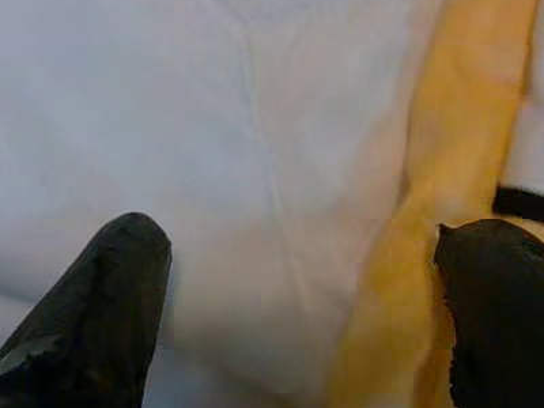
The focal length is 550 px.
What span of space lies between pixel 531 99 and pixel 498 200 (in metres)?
0.025

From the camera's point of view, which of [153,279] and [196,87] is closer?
[153,279]

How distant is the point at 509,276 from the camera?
0.265 feet

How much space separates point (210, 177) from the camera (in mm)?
124

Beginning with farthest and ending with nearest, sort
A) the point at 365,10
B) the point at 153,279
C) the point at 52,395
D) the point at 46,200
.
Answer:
1. the point at 365,10
2. the point at 46,200
3. the point at 153,279
4. the point at 52,395

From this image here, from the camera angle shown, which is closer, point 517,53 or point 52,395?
point 52,395

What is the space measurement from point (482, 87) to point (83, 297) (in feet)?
0.317

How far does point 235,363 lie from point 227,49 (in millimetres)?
74

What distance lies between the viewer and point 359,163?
127 millimetres

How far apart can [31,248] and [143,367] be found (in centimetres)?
4.7

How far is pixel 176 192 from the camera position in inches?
4.83

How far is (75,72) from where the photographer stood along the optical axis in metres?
0.130

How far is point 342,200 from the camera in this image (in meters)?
0.123

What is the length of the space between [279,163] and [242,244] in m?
0.021

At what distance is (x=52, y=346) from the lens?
6.5 cm

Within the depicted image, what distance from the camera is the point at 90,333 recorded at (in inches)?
2.69

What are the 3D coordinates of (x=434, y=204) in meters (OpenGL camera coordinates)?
(0.033, 0.000, -0.111)

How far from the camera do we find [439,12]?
142 mm

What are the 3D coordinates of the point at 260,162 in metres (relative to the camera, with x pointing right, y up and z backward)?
(-0.003, 0.009, -0.125)

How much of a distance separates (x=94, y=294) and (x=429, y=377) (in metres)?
0.060

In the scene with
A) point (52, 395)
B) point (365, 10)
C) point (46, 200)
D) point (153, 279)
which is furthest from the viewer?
point (365, 10)

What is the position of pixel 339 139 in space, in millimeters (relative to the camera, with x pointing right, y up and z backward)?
(16, 15, -128)

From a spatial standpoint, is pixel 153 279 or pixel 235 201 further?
pixel 235 201
